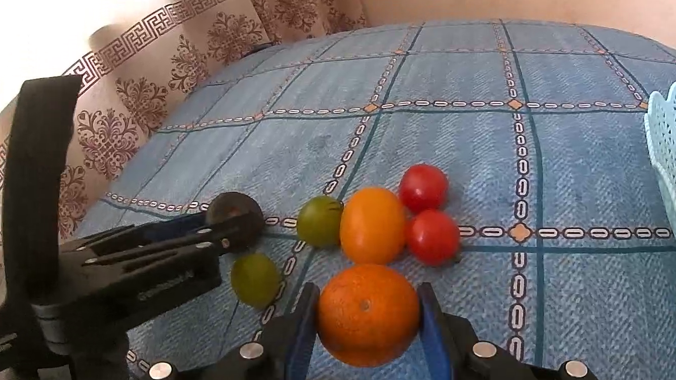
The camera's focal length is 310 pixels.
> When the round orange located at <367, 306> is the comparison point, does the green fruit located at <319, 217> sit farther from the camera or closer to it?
farther
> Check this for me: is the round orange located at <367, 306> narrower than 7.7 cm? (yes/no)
Yes
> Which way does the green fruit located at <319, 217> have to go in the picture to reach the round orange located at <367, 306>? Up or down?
down
